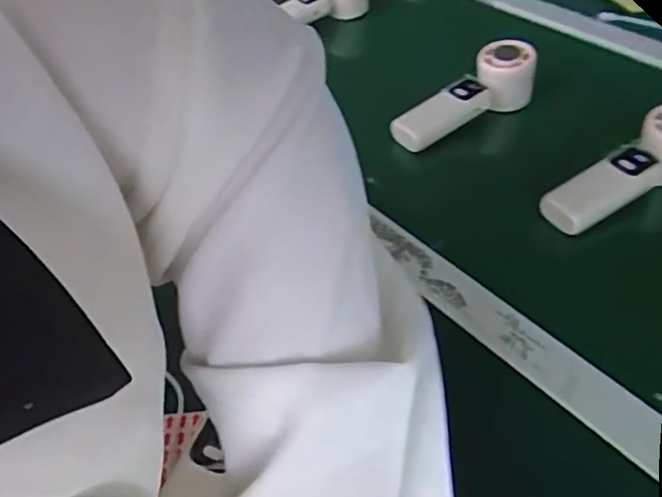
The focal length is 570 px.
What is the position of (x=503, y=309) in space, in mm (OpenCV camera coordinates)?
(131, 46, 437)

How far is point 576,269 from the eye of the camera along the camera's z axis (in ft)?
2.25

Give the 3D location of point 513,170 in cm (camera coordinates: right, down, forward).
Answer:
(21.0, -9.0, 66.0)

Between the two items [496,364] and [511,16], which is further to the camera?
[511,16]

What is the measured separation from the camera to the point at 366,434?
0.19 meters

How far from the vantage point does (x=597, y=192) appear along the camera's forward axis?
19.17 inches

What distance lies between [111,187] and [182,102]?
33 mm

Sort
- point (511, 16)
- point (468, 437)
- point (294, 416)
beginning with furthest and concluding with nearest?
point (511, 16) > point (468, 437) > point (294, 416)

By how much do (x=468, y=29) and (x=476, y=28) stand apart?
12 mm

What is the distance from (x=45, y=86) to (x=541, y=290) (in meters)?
0.67

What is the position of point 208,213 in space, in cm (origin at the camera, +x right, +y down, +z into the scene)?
(-4.1, -1.2, 19.3)

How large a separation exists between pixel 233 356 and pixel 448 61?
832mm

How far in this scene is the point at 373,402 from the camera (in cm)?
19.2

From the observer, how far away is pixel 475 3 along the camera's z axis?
818mm

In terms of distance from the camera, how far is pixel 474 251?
719mm

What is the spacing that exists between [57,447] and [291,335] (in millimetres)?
86

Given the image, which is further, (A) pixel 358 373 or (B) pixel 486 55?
(B) pixel 486 55

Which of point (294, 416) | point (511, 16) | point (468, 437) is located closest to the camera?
point (294, 416)

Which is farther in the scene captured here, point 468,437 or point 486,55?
point 468,437

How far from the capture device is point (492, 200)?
0.67 metres

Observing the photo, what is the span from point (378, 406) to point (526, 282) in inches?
22.50

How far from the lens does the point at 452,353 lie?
24.60 inches

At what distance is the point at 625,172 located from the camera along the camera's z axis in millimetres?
492
